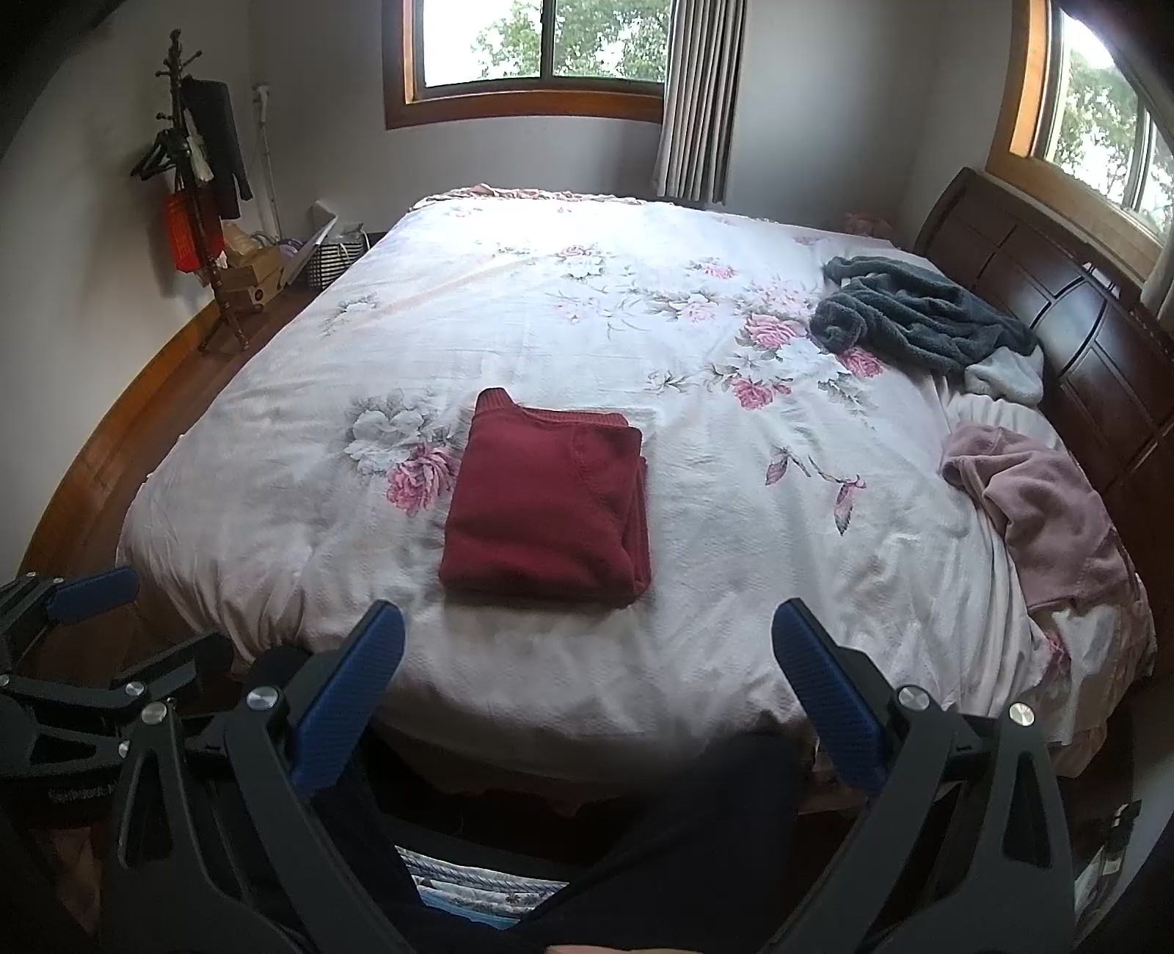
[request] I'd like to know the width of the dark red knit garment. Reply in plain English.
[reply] About 0.245 m, judging by the image.
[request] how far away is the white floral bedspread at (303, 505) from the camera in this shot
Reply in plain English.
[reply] Around 0.541 m.
